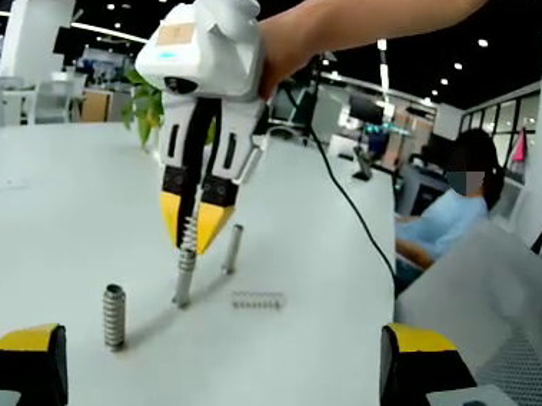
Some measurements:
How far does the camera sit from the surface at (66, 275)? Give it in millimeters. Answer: That's 242 millimeters.
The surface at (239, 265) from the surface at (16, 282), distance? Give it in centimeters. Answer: About 25.7 centimeters apart.
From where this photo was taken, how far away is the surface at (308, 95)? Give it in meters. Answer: Somewhere near 1.972 meters.
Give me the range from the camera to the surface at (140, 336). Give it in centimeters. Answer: 21.2 centimeters from the camera.
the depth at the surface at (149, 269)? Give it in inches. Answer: Roughly 11.9 inches from the viewpoint.
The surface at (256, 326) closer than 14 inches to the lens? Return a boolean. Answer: true
